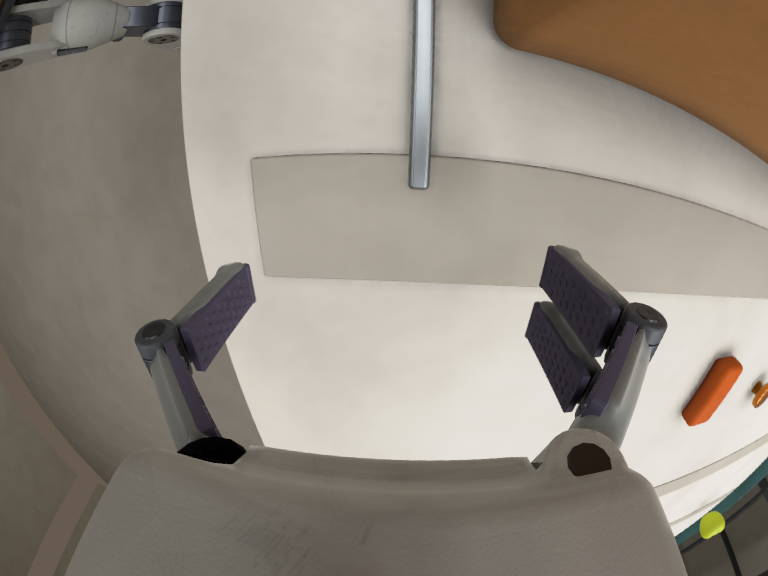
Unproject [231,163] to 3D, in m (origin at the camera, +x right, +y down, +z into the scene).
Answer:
(-0.094, -0.077, 0.176)

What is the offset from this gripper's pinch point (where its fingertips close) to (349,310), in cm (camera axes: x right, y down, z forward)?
(-2.8, 1.6, 9.3)

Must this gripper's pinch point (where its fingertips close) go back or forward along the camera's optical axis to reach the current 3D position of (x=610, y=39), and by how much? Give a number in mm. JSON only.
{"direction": "back", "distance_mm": 52}

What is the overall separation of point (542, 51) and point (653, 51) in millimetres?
65

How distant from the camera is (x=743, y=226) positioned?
0.528 ft

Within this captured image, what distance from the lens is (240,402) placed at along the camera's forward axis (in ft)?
4.826

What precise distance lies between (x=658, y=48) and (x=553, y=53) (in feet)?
0.215

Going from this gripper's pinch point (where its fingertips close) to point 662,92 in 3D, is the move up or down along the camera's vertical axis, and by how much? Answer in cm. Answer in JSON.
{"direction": "up", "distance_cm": 11.3}

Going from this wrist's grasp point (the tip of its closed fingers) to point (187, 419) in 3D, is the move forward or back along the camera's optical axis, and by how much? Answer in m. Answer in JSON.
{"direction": "back", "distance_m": 0.072}

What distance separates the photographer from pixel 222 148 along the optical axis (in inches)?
6.75

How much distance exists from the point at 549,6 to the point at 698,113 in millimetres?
152

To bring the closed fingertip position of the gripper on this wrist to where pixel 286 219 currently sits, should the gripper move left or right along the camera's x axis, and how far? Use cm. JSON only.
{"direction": "left", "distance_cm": 6.4}

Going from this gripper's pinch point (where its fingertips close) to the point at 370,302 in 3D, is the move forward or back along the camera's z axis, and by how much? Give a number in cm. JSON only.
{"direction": "forward", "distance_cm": 8.9}

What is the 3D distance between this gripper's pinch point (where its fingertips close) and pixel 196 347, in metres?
0.078

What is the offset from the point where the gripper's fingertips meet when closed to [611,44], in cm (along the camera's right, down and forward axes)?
(8.8, -9.9, -4.8)

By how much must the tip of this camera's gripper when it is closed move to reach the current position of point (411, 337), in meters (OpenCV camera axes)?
(0.015, 0.036, 0.102)

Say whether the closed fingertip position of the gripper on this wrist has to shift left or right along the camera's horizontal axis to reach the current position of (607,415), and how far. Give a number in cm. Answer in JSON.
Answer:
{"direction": "right", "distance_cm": 3.7}

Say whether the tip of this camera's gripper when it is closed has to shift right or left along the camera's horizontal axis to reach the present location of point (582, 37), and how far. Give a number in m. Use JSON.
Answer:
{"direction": "right", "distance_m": 0.076}

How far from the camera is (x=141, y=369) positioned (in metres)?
1.439

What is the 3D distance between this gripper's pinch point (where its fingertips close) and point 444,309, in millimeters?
98
